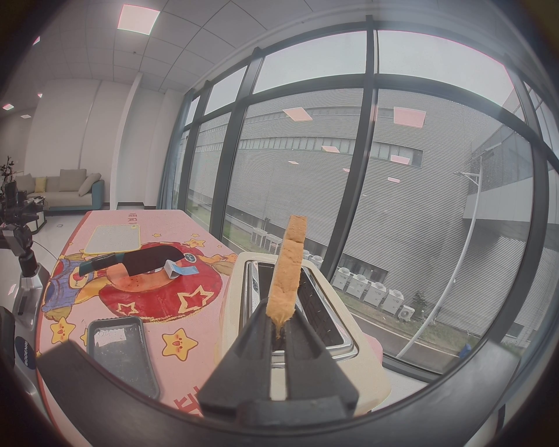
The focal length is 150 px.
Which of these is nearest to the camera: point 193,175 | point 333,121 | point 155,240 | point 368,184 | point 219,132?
point 155,240

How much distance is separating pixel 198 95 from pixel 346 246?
13.420 feet

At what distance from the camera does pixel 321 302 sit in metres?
0.157

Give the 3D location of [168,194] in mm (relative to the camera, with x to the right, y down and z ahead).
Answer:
(-2476, -641, 2882)

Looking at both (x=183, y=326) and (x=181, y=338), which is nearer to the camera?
(x=181, y=338)

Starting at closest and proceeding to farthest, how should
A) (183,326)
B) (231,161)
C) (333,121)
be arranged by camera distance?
(183,326) < (333,121) < (231,161)

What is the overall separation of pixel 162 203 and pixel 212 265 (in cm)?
347.1

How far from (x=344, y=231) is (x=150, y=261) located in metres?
0.975

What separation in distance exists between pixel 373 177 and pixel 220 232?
5.909 ft

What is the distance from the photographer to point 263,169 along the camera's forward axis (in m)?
1.470

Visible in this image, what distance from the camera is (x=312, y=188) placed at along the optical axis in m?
1.151

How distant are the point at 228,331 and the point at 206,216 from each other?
229.9 cm

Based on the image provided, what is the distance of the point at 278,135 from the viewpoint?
4.391ft

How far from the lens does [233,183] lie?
1786 millimetres

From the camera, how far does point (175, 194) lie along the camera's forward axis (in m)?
2.996

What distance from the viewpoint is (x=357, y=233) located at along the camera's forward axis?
0.934m

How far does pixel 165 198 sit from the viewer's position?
2.866 m

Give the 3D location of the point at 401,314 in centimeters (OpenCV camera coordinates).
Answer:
(82.8, 62.1, 75.3)

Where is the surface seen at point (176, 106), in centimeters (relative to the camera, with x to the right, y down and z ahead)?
(-241.3, -276.3, 257.3)

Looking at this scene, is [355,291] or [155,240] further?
[355,291]

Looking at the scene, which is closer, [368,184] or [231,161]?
[368,184]

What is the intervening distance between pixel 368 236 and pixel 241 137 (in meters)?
1.743

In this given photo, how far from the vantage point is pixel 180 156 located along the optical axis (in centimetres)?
286.0
